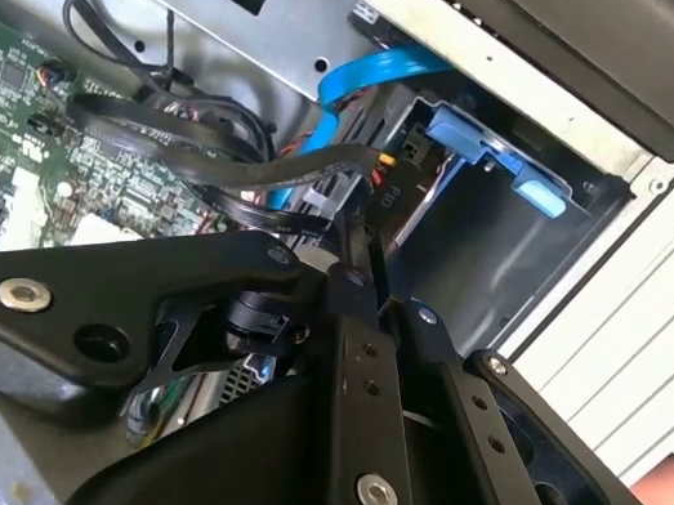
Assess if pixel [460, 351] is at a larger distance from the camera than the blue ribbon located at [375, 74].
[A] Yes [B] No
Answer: A
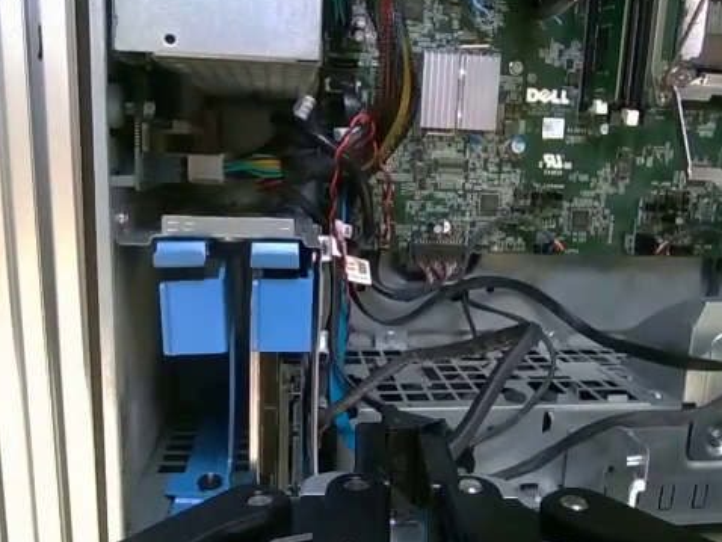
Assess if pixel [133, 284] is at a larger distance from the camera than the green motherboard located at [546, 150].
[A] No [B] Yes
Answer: A
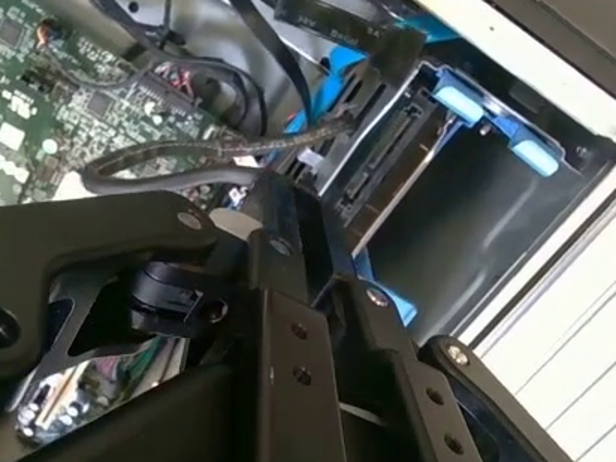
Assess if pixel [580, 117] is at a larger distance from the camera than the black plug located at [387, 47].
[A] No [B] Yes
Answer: B
